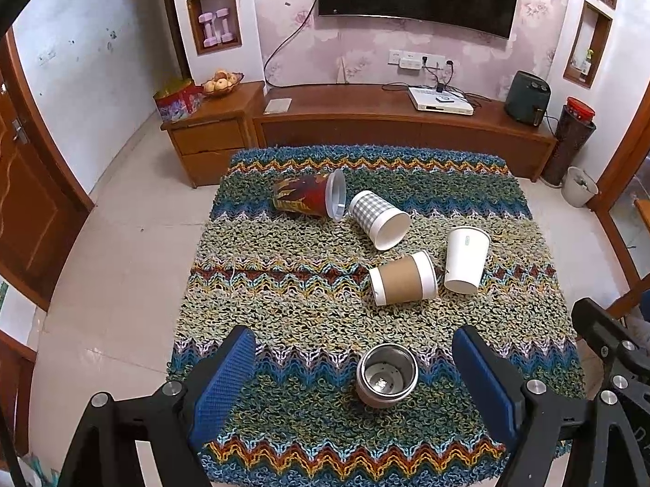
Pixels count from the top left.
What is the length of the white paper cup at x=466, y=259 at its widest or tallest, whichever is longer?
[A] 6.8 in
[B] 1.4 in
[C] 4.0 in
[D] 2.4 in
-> C
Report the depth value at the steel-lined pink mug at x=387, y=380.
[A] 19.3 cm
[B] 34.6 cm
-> B
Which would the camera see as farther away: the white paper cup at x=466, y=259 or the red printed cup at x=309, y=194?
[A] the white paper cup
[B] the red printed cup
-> B
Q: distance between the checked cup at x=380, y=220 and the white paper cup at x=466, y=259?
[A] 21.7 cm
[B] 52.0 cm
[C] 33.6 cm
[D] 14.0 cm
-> D
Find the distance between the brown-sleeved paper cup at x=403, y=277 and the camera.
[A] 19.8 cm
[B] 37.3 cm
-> B
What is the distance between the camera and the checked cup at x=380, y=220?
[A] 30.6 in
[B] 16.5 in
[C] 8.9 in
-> B
